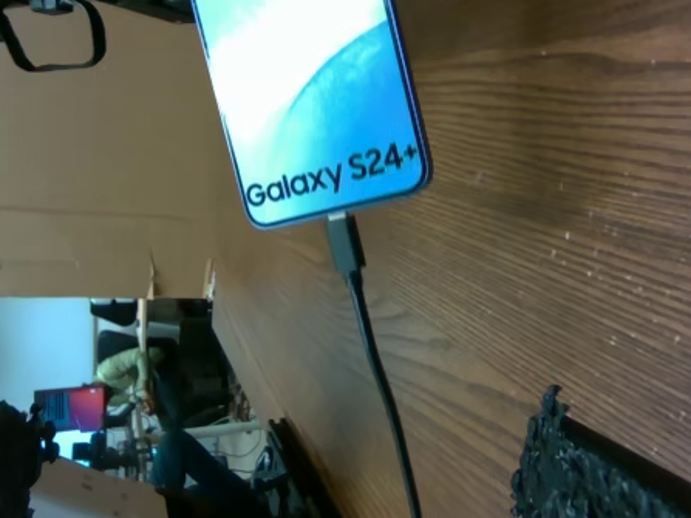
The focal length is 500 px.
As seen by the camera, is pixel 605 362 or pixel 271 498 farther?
pixel 271 498

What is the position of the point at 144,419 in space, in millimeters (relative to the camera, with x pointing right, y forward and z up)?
(-1098, 2638, -879)

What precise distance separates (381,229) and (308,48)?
0.701ft

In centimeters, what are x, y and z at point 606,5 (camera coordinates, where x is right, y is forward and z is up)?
(10.8, 22.0, 10.6)

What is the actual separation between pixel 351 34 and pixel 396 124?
0.111 ft

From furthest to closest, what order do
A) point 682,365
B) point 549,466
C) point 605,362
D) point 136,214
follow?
point 136,214
point 605,362
point 682,365
point 549,466

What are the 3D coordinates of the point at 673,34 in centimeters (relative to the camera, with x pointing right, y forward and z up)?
(12.0, 19.8, 8.3)

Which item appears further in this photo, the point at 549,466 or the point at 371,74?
the point at 371,74

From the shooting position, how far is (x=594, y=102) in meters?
0.225

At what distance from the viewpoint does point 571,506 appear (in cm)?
8.8

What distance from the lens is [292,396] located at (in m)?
0.529

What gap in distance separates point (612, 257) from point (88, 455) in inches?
104.63

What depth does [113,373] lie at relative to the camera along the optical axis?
3172mm

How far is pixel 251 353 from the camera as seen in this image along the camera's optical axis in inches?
26.13

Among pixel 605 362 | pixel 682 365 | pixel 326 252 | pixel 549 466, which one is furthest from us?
pixel 326 252

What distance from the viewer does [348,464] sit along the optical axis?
1.367 feet

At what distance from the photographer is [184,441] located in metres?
2.014

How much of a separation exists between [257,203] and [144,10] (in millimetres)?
104

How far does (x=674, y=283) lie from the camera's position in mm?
197

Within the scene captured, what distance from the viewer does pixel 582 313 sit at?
9.05 inches

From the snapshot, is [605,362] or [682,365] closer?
[682,365]

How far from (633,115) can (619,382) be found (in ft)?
0.349

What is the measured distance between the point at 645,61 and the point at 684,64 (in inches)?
0.57
